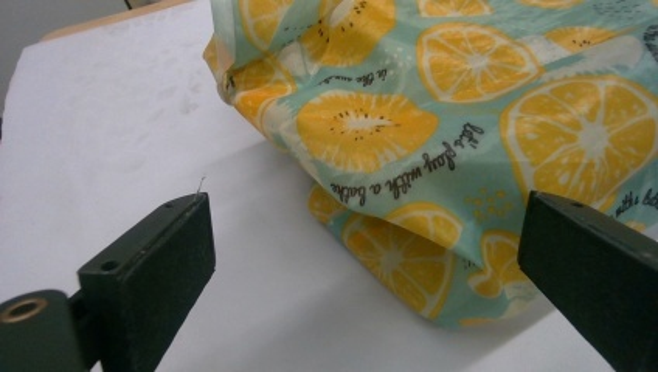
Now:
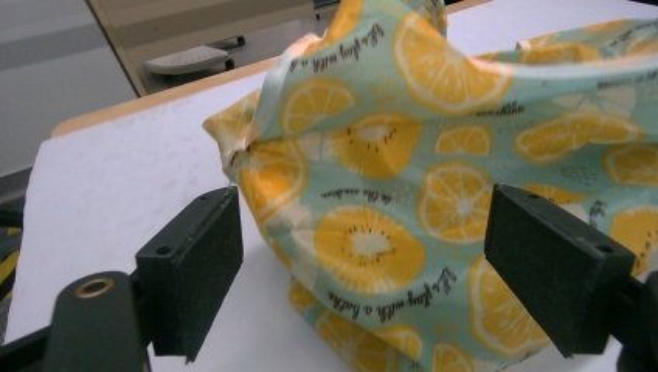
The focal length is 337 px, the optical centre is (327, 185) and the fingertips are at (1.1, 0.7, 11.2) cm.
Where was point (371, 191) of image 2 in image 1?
[365, 75]
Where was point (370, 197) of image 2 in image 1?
[365, 82]
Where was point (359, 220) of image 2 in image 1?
[351, 105]
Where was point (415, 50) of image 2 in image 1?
out of view
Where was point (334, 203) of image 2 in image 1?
[320, 90]
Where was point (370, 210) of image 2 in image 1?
[365, 95]
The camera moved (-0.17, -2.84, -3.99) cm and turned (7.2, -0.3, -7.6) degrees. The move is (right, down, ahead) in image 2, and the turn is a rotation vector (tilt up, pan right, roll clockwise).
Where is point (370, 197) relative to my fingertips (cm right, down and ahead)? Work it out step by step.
Match in image 1: (365, 82)
Lens distortion: small
Corrected for the turn = (365, 82) rotated by (-7.2, 0.3, 7.6) degrees = (376, 132)
Parallax in y = 132 − 197 = -65 px
Pixels from centre = 132 − 185 = -53 px
Depth = (focal length × move down − pixels from centre × move ahead) ÷ parallax = (337 × (-2.84) − (-53) × (-3.99)) ÷ (-65) = (-957.08 − 211.47) ÷ (-65) = -1168.55 ÷ (-65) = 18.0 cm
Right of the camera = (x − centre x) × depth ÷ focal length = (370 − 327) × 18.0 ÷ 337 = 2.3 cm
Down from the camera = (y − centre y) × depth ÷ focal length = (197 − 185) × 18.0 ÷ 337 = 0.6 cm
From the fingertips = (right, down, depth) − fingertips = (2.3, 0.6, 18.0) − (1.1, 0.7, 11.2) = (1.2, -0.1, 6.8) cm
Between the fingers? no
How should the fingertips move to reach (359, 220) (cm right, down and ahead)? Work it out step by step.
Match in image 1: (351, 105)
Lens distortion: small
Corrected for the turn = (351, 105) rotated by (-7.2, 0.3, 7.6) degrees = (360, 152)
Parallax in y = 152 − 220 = -68 px
Pixels from centre = 152 − 185 = -33 px
Depth = (focal length × move down − pixels from centre × move ahead) ÷ parallax = (337 × (-2.84) − (-33) × (-3.99)) ÷ (-68) = (-957.08 − 131.67) ÷ (-68) = -1088.75 ÷ (-68) = 16.0 cm
Right of the camera = (x − centre x) × depth ÷ focal length = (359 − 327) × 16.0 ÷ 337 = 1.5 cm
Down from the camera = (y − centre y) × depth ÷ focal length = (220 − 185) × 16.0 ÷ 337 = 1.7 cm
From the fingertips = (right, down, depth) − fingertips = (1.5, 1.7, 16.0) − (1.1, 0.7, 11.2) = (0.4, 1.0, 4.8) cm
Between the fingers? no
